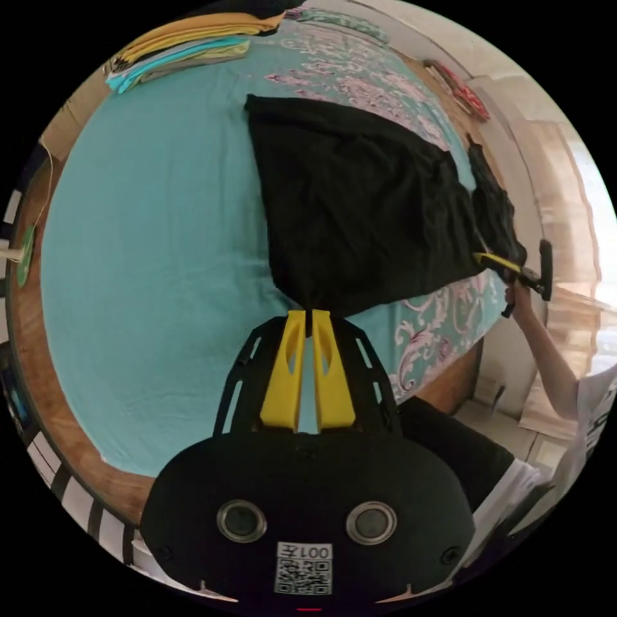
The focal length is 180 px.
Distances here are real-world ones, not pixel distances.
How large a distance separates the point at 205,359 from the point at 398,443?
185mm

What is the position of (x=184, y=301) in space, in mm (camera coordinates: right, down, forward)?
(-129, -13, 156)

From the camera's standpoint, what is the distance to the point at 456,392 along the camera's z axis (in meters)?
1.48

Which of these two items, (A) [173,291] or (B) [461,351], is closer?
(A) [173,291]

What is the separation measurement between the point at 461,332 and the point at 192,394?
0.49 m

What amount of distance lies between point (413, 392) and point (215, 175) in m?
0.43

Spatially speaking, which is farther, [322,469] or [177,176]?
[177,176]

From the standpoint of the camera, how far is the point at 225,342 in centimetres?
17.4

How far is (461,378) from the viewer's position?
4.856ft

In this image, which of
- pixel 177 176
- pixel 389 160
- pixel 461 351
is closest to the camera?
pixel 177 176

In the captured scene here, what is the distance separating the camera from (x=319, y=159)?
0.607 ft

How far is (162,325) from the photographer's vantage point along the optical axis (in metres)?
0.15

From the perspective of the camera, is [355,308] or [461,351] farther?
[461,351]

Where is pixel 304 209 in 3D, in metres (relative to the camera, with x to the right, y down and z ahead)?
(-0.009, -0.123, 0.192)

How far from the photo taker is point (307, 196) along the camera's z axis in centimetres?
19.1

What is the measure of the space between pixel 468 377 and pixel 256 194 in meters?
2.51

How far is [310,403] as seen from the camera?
20.7cm

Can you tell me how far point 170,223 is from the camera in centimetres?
14.2

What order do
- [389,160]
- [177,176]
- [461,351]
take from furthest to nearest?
[461,351] → [389,160] → [177,176]

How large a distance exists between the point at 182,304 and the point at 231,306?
52 mm

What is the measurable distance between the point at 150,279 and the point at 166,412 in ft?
0.49

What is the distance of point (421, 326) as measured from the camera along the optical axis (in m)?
0.26

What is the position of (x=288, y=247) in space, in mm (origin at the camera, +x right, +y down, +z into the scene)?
(-25, -72, 188)
